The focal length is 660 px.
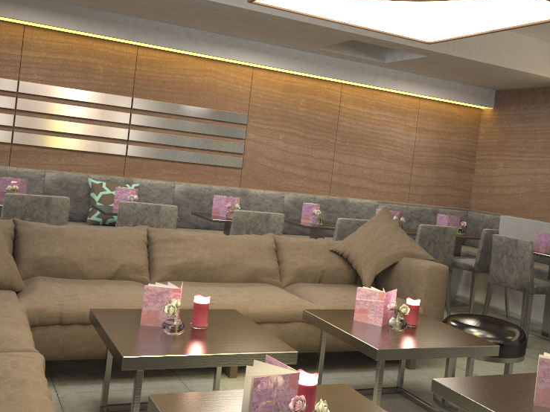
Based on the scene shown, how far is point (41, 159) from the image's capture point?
17.7 ft

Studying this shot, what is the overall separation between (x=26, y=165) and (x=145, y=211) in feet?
5.29

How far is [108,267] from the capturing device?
11.5 feet

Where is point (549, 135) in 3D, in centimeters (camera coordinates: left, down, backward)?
(-270, -69, -636)

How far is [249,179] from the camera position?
6.16 meters

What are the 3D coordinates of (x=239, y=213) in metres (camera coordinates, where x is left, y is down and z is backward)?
(0.24, 0.05, -4.54)

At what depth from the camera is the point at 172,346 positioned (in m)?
2.40

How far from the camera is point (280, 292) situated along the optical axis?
3672 mm

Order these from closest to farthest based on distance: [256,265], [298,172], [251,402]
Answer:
[251,402] < [256,265] < [298,172]

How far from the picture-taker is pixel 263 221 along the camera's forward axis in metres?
4.62

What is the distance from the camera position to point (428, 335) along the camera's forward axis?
2.99m

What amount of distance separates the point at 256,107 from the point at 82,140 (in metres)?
1.60

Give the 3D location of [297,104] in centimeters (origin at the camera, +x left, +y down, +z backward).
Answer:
(-22, -98, -628)

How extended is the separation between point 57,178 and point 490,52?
3765mm

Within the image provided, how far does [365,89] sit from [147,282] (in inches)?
147

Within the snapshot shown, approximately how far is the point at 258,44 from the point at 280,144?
97cm

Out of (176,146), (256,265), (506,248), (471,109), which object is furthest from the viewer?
(471,109)

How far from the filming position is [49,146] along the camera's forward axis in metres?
5.38

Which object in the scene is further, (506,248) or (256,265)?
(506,248)

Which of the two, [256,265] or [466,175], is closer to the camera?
[256,265]

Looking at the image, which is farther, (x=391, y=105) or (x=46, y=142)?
(x=391, y=105)

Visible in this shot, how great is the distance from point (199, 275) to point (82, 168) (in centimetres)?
227

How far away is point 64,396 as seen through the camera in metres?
2.94
